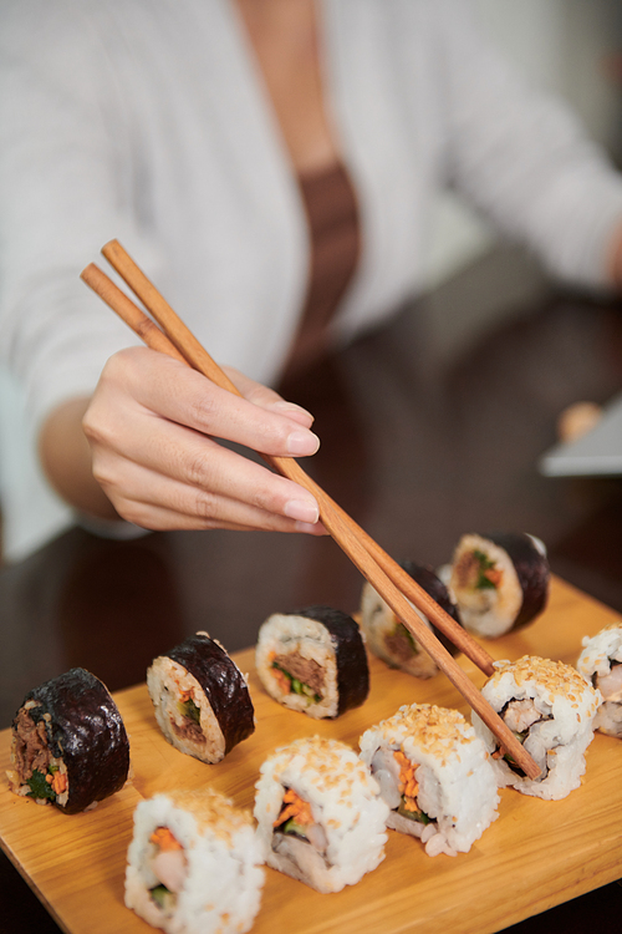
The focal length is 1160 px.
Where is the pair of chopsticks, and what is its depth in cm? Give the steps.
Position in the image: (327, 506)
Opposite edges: (103, 248), (536, 775)
Span in the image = √((536 − 103)² + (775 − 248)²) = 682 px
Physical span ≈ 22.0 cm
Distance = focal length × physical span / span in the image = 1160 × 22.0 / 682 = 37.4 cm
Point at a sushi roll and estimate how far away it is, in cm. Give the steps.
Position in the image: (320, 813)
Opposite edges: (295, 741), (345, 884)
Span in the image = √((345 − 295)² + (884 − 741)²) = 151 px
Physical span ≈ 4.5 cm
Distance = focal length × physical span / span in the image = 1160 × 4.5 / 151 = 34.6 cm
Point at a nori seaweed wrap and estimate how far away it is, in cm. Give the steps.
Position in the image: (69, 744)
Opposite edges: (64, 812), (75, 668)
Span in the image = √((75 − 64)² + (812 − 668)²) = 144 px
Physical span ≈ 4.5 cm
Distance = focal length × physical span / span in the image = 1160 × 4.5 / 144 = 36.2 cm
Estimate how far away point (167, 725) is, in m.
0.396
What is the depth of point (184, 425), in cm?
38.8
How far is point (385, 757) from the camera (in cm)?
36.4
